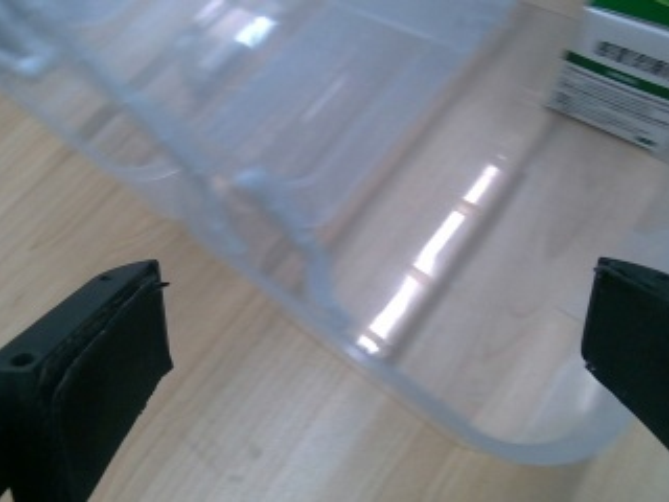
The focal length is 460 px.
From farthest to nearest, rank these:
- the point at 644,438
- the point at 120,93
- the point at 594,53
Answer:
the point at 120,93 > the point at 594,53 > the point at 644,438

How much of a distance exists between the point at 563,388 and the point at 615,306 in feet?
0.582

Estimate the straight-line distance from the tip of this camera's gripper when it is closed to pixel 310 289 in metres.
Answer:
0.167

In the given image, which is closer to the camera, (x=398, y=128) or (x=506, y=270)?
(x=506, y=270)

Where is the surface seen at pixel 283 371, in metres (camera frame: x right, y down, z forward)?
(-0.029, 0.069, 0.258)

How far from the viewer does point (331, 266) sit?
0.928ft

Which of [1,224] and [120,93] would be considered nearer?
[1,224]

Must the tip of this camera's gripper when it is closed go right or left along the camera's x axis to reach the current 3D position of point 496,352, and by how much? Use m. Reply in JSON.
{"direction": "right", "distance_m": 0.081}

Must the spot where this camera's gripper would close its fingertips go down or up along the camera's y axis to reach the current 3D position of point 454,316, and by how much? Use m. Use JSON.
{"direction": "down", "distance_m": 0.030}

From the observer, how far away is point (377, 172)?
308mm

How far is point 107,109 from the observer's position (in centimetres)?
36.8

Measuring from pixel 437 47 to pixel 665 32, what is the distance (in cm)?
15.4

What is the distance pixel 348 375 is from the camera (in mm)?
254

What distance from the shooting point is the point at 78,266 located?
0.307 m

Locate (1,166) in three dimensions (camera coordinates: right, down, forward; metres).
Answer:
(-0.268, -0.068, 0.356)

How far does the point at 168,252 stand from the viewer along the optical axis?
0.993 ft

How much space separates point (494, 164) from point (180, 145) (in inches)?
8.90

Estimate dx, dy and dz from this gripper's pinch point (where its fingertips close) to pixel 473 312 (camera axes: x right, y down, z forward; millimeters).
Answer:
(72, 28, 147)

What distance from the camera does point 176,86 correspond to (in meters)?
0.366

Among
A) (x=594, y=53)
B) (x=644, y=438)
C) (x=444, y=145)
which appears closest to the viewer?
(x=644, y=438)

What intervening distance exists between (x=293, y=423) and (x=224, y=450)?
4.0 centimetres

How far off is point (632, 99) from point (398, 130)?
140 mm

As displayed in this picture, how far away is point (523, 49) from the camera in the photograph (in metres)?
0.338

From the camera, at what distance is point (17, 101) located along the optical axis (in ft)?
1.268

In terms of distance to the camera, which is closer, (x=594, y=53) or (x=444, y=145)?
(x=594, y=53)

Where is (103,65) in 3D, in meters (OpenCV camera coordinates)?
(-0.202, -0.162, 0.389)

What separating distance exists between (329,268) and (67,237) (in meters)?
0.191
